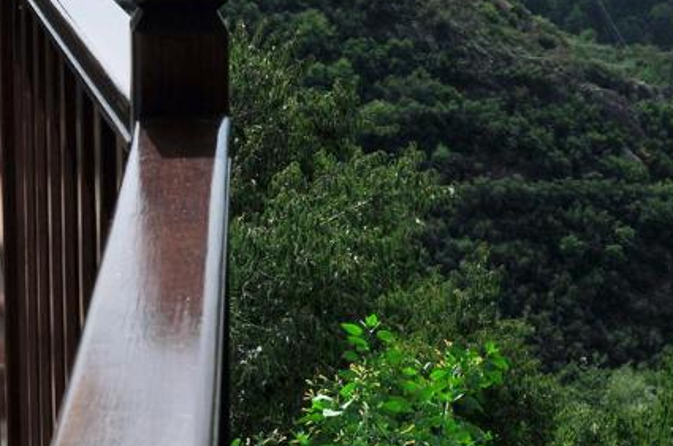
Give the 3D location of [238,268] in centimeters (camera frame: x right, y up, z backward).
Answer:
(-84, -39, -1383)

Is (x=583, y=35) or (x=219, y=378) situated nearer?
(x=219, y=378)

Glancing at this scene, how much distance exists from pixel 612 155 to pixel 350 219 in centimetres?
2540

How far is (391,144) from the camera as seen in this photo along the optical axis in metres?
37.3

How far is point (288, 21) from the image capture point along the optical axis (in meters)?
36.9

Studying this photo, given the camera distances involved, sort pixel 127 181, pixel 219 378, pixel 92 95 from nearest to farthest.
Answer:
pixel 219 378 < pixel 127 181 < pixel 92 95

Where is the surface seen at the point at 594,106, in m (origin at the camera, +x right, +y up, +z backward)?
(6.60, 3.02, -42.17)

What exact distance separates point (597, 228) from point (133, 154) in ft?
121

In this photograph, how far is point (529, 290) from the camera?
1412 inches

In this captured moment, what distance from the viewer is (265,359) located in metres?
12.6

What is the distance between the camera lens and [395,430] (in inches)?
234

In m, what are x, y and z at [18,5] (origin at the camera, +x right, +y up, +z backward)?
(-0.37, 0.25, -1.83)

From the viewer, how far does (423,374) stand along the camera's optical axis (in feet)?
22.1

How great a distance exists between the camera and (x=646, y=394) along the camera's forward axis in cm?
3077

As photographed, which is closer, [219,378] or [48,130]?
[219,378]

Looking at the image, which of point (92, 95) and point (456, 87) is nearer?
point (92, 95)

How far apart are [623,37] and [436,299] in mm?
40833

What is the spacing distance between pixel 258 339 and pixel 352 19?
27.2 m

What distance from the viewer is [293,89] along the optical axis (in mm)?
20557

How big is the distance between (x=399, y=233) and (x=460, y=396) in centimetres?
1175

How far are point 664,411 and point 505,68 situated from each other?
62.9 ft

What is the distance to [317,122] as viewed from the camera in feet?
68.2

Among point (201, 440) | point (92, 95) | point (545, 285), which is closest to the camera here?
point (201, 440)
